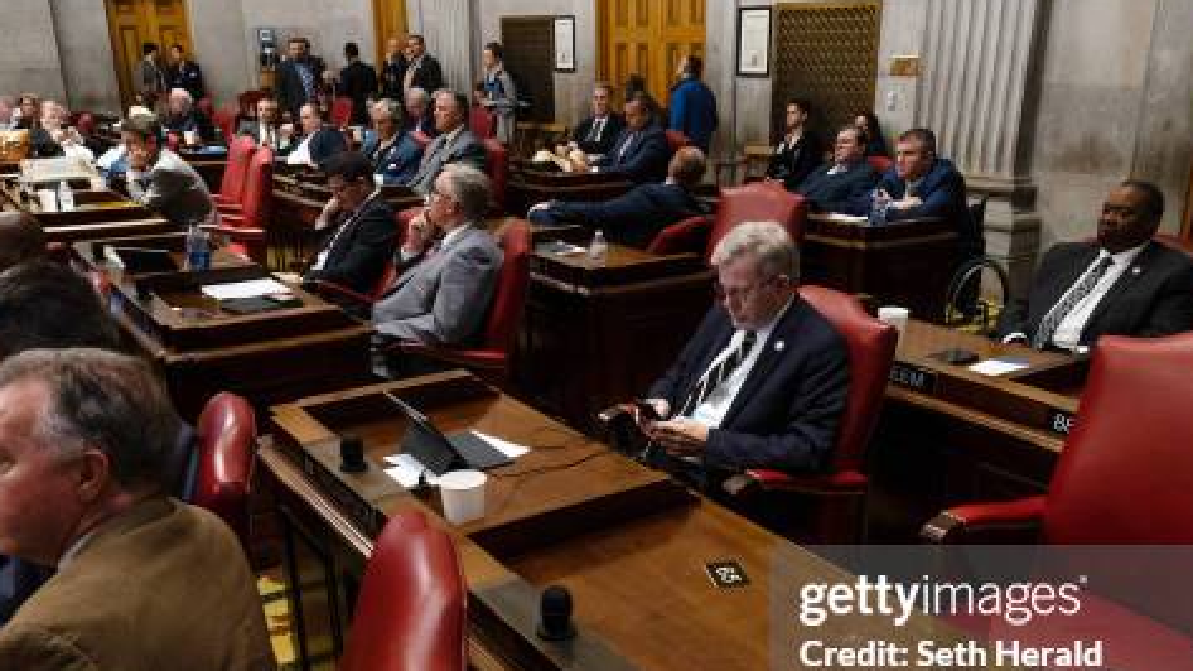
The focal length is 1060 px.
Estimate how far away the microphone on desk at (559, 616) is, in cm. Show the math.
Endpoints: (556, 583), (556, 642)
Real size ~ 8.8 cm
Size in pixels = 642 - 583 = 59 px
Distance from the camera = focal length * real size / size in pixels = 1060 * 8.8 / 59 = 158.1 cm
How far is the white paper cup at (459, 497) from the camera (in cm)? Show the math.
Endpoints: (462, 469), (462, 524)
Real size ~ 10.5 cm
Size in pixels = 524 - 469 = 55 px
Distance from the camera = focal length * real size / size in pixels = 1060 * 10.5 / 55 = 202.4 cm
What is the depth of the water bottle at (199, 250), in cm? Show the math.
Endpoints: (199, 223), (199, 271)
Real size ~ 19.8 cm
Size in pixels = 271 - 223 = 48 px
Distance from the camera = focal length * real size / size in pixels = 1060 * 19.8 / 48 = 437.2 cm
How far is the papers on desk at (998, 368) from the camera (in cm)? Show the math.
Endpoints: (969, 366), (1026, 369)
Real size ~ 16.0 cm
Size in pixels = sqrt((1026 - 969)**2 + (369 - 366)**2) = 57 px
Distance from the camera = focal length * real size / size in pixels = 1060 * 16.0 / 57 = 297.5 cm
